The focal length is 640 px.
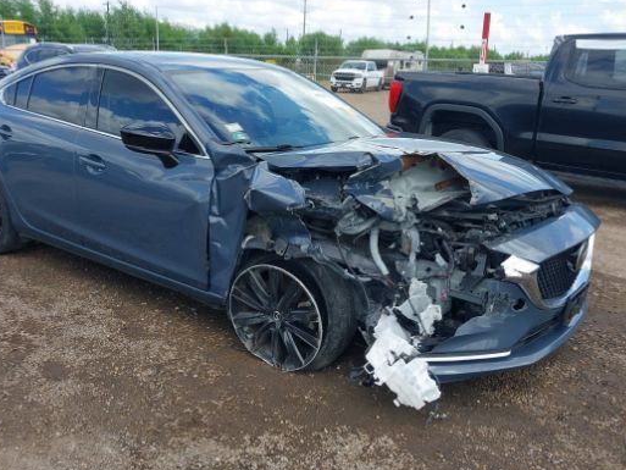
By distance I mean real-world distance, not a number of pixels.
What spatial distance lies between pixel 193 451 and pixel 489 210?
6.05ft

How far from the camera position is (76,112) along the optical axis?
14.1 feet

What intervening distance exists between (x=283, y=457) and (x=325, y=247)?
40.5 inches

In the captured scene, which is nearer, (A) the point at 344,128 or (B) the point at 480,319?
(B) the point at 480,319

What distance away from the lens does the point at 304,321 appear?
3328 mm

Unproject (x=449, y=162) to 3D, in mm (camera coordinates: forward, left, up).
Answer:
(3242, -692, 365)

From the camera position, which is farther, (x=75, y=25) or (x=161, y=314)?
(x=75, y=25)

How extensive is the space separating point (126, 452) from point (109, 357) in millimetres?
908

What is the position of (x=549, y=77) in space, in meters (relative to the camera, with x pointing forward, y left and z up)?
(7.26, -2.68, 1.78)

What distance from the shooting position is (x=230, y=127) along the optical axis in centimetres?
371

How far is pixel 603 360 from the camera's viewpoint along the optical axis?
3780 millimetres

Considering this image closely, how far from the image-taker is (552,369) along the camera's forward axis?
365 cm

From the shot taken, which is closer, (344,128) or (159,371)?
(159,371)

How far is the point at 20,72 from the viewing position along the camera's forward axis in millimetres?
4927

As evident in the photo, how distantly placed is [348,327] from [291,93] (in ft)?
6.23

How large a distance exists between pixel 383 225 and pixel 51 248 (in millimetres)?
3393

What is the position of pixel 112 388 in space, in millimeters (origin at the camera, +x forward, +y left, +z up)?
(3278, 1038, -797)

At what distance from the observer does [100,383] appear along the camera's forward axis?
332 centimetres

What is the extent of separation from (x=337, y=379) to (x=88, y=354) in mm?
1437

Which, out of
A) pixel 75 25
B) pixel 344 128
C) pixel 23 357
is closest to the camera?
pixel 23 357

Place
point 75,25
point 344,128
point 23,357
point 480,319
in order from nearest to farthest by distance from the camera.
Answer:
point 480,319, point 23,357, point 344,128, point 75,25

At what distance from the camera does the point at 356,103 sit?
80.4 feet

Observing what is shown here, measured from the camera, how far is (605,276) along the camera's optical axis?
5.20 meters
